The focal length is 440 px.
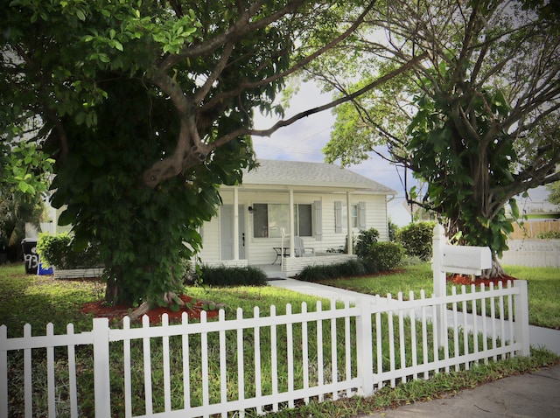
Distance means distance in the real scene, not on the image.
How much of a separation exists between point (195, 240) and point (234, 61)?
113 inches

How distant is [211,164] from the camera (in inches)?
266

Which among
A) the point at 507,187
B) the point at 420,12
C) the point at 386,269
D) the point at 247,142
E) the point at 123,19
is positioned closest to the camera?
the point at 123,19

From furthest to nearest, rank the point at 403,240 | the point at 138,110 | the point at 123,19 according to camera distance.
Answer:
the point at 403,240 > the point at 138,110 > the point at 123,19

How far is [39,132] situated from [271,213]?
471 inches

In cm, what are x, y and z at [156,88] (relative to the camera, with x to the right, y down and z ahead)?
(-195, -190, 693)

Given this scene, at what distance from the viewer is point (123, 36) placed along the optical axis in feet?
12.5

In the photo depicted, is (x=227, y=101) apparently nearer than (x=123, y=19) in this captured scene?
No

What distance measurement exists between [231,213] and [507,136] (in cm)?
973

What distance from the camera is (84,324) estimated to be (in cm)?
589

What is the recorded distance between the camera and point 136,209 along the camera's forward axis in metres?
6.54

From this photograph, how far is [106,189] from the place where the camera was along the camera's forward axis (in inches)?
239

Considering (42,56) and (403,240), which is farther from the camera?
(403,240)

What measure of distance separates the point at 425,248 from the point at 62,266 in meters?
14.0

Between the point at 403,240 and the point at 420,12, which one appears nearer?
the point at 420,12

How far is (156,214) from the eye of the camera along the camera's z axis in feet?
21.1

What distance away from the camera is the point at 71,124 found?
20.2ft

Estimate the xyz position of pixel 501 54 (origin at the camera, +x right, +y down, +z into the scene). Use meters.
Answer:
(5.44, -3.78, 10.77)

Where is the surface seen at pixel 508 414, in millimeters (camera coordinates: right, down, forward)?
(2016, 1808, 3873)

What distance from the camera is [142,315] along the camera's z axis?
21.0ft

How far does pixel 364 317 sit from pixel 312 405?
0.94 meters

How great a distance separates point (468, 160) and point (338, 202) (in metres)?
7.98

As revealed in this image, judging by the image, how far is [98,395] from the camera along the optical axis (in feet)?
10.4
